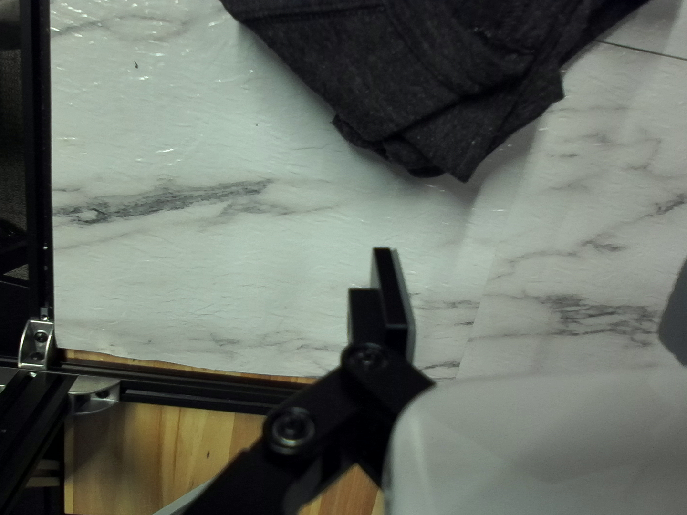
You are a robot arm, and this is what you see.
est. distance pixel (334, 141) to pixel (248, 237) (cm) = 8.6
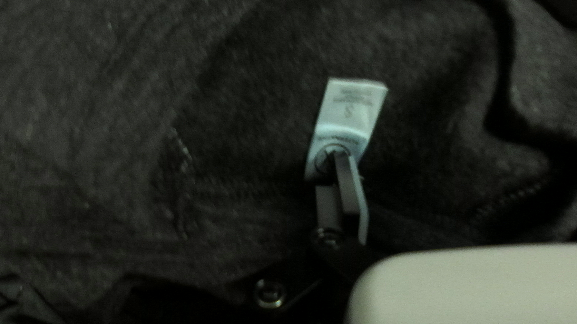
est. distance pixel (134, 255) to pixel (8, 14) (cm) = 8.4
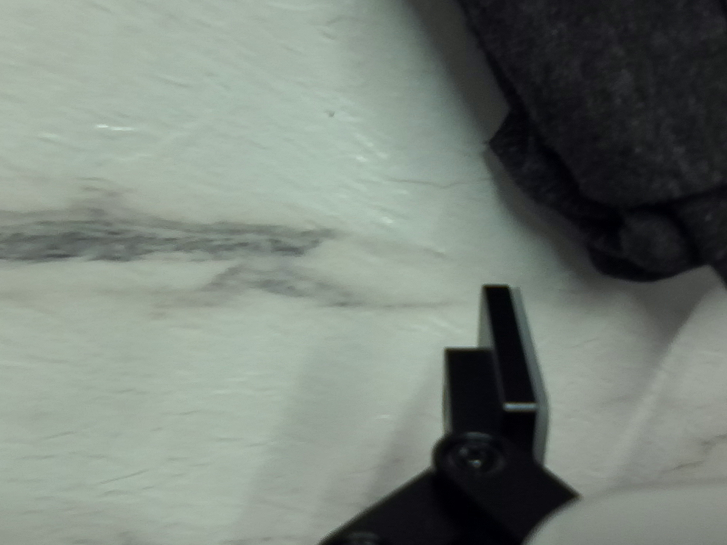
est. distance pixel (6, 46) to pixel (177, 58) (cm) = 4.2
